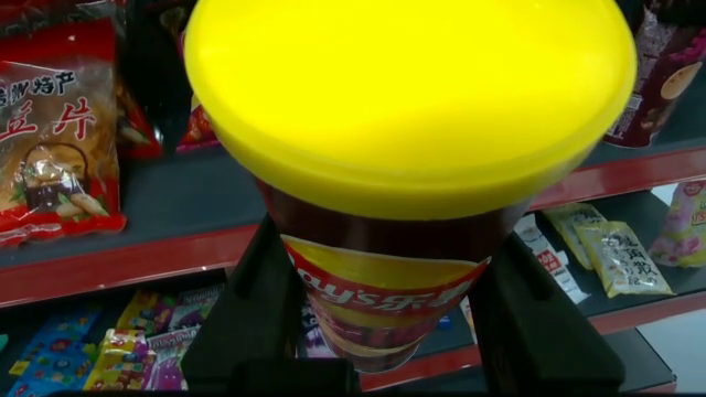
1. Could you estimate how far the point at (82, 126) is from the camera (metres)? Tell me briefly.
The estimated depth of the point at (82, 126) from the camera is 0.391 m.
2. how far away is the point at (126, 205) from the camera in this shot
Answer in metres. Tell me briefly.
The point at (126, 205) appears at a camera distance of 0.405 m.
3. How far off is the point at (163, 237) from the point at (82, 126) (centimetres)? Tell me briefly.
The point at (82, 126) and the point at (163, 237) sit about 16.4 cm from each other.
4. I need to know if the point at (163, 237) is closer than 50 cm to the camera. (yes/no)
Yes.
